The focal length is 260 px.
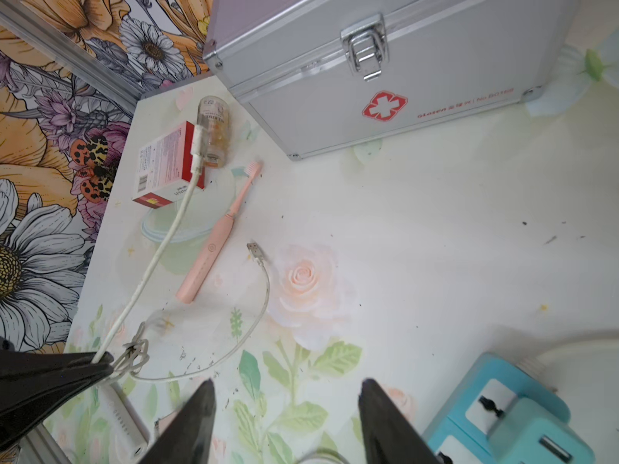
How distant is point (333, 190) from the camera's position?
1.069 ft

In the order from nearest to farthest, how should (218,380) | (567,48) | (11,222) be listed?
(567,48), (218,380), (11,222)

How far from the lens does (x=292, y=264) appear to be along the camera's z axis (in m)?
0.326

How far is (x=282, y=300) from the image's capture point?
0.319 meters

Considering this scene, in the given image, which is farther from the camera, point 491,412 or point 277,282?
point 277,282

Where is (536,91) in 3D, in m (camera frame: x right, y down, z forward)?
(0.199, -0.115, 0.253)

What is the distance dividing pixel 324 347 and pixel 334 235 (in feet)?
0.388

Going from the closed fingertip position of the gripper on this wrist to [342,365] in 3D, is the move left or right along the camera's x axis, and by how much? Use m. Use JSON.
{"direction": "right", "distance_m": 0.041}

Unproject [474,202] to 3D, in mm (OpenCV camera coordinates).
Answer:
(153, -25, 260)

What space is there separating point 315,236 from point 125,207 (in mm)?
463

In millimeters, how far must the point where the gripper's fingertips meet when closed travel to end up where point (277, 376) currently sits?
232

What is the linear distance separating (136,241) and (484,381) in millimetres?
559

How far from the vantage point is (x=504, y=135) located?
0.863 ft

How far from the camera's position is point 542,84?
246 mm

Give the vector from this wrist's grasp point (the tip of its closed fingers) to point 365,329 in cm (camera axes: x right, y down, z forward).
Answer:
(6.4, 4.0, 17.8)

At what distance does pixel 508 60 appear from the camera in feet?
0.729

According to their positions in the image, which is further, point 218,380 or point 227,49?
point 218,380

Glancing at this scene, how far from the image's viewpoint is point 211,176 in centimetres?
43.4

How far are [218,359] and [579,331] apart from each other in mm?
361

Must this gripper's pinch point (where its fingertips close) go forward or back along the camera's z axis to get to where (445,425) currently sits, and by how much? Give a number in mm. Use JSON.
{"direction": "forward", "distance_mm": 108}

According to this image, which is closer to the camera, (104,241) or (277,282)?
(277,282)

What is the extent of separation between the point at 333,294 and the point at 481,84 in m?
0.227

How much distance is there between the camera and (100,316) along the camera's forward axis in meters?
0.474

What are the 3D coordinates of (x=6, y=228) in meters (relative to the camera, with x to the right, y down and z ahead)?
(-0.606, -0.007, 0.468)

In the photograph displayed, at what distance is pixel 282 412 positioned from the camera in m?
0.285

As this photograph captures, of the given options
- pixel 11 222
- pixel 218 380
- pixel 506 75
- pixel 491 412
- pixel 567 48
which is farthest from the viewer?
pixel 11 222

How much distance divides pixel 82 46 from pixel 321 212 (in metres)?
0.645
